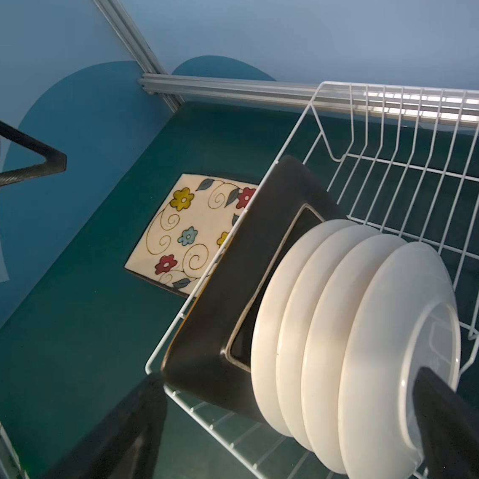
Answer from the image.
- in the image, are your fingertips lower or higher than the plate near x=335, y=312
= lower
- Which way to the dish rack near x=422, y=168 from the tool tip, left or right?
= right
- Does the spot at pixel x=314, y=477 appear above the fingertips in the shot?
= no
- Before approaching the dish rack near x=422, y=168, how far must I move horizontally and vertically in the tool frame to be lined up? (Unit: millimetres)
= 213 right and 32 down
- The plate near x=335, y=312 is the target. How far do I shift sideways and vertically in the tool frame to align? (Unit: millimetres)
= 38 right and 57 down
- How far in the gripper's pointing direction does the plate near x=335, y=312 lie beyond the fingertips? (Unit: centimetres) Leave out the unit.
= 9.7
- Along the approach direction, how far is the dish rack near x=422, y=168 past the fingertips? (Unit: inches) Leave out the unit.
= 14.4
